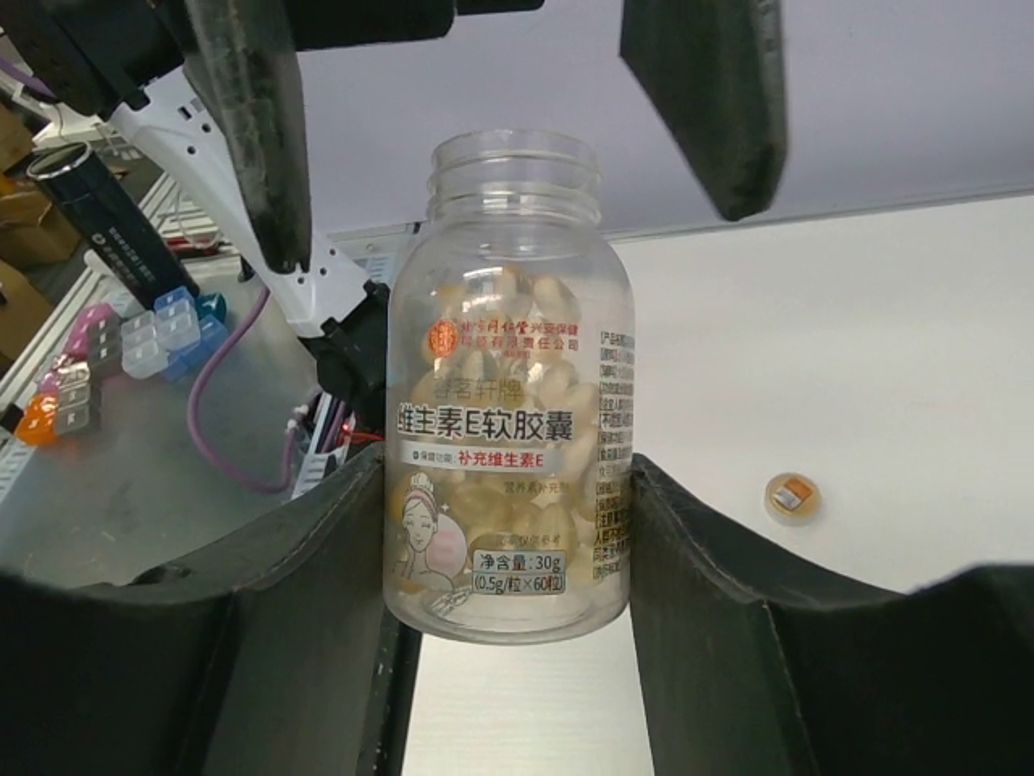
The uncapped vial — how wide is it in reality? Roughly is fine.

About 2 in

The uncapped vial, length end to end? Roughly is fine.

About 4 in

